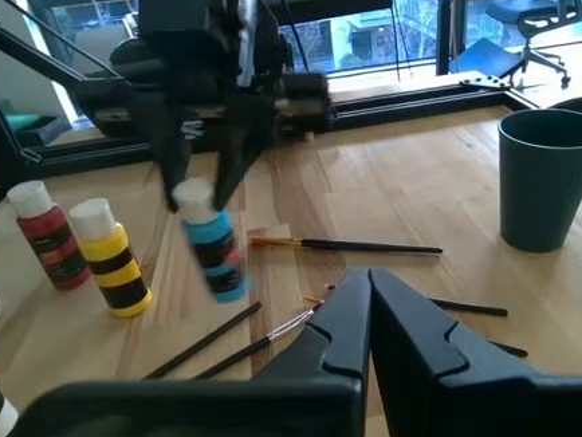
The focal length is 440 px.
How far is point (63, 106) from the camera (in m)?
3.192
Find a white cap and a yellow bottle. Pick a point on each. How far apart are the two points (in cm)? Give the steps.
White cap: pixel (27, 196), depth ≈ 35.0 cm
Yellow bottle: pixel (102, 235), depth ≈ 31.9 cm
Difference across the image ≈ 8.4 cm
Depth difference = 35.0 - 31.9 = 3.1 cm
Straight-line distance = √(difference across the image² + depth difference²) = √(8.4² + 3.1²) = 9.0 cm
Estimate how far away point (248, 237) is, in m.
0.440
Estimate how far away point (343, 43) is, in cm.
336.3
